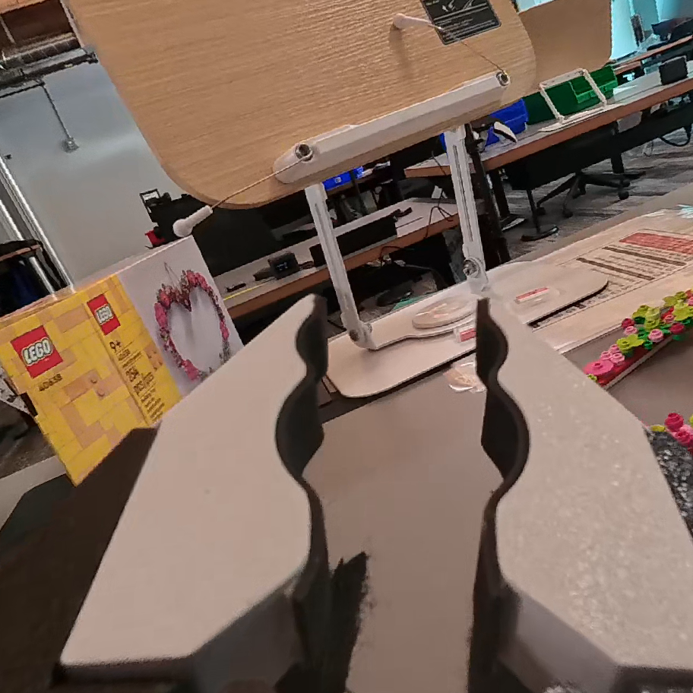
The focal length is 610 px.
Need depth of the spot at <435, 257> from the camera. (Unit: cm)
184.7cm.
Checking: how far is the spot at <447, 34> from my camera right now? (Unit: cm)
48.9cm.
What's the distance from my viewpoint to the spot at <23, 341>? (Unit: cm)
30.7cm.
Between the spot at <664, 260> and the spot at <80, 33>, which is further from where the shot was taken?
The spot at <664, 260>.
